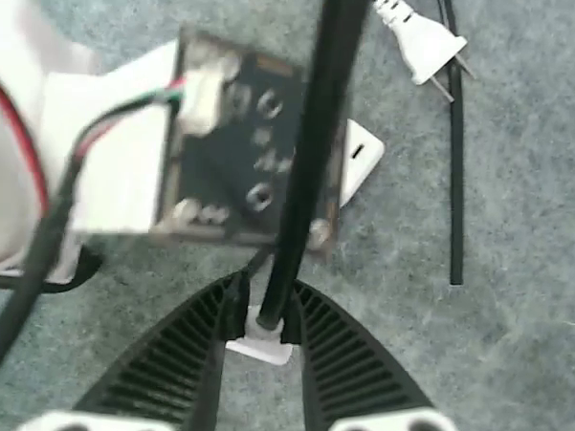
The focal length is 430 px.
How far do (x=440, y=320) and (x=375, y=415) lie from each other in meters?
0.13

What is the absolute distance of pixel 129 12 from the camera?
0.649ft

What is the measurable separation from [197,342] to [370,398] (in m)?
0.04

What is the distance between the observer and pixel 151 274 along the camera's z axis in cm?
19.7

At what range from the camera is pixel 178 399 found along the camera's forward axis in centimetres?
8.3

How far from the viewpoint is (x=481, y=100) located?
19.8 centimetres

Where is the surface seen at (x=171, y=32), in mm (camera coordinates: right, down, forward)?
(-53, -84, 198)

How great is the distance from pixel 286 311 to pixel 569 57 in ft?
0.59

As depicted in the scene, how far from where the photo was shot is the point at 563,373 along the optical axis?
19.8cm

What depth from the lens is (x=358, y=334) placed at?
10.2 centimetres

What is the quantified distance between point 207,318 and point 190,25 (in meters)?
0.14

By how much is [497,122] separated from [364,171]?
69 millimetres

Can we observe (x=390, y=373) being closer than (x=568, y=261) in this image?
Yes

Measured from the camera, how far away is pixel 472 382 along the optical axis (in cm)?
19.8

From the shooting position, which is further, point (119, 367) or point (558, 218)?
point (558, 218)

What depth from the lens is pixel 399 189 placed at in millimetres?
197

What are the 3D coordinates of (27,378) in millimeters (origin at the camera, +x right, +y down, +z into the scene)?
(-118, 74, 196)

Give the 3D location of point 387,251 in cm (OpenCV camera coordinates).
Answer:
(4.5, 1.6, 19.7)

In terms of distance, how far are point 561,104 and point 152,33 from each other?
0.616ft

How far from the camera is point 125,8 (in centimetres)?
19.8

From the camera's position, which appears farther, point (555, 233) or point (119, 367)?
point (555, 233)
